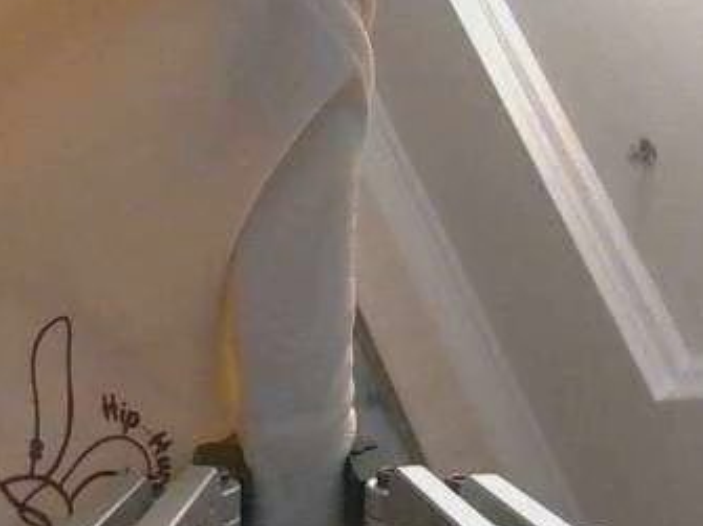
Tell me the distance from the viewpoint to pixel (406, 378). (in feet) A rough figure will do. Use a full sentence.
From the lens, pixel (406, 378) is about 10ft away.
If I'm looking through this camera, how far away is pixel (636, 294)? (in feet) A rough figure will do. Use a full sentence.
Seen from the camera, pixel (636, 294) lies at a depth of 7ft.
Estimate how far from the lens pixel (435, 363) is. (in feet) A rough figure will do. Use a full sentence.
Pixel (435, 363) sits 10ft from the camera.
